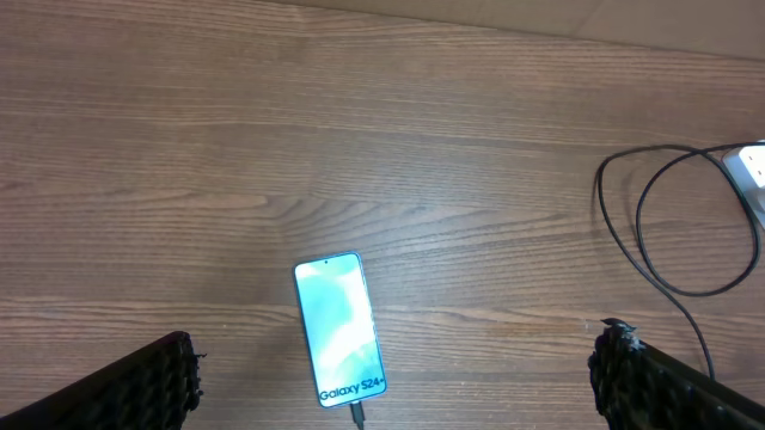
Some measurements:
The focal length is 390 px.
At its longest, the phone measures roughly 15.5 centimeters.
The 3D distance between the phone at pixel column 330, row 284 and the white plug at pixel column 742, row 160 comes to 57.1 centimeters.
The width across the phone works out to 7.5 centimeters.
